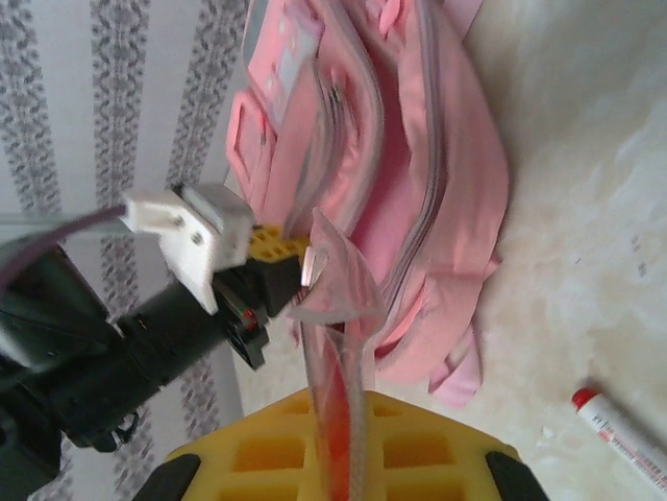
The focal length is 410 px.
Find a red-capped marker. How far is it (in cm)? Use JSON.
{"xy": [624, 426], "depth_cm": 21.7}
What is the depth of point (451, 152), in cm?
26.1
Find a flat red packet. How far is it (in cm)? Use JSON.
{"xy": [331, 401], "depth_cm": 8.0}
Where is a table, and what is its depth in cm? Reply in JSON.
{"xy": [594, 188], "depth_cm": 23.3}
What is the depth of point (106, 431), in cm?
24.8
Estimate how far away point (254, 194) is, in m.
0.502
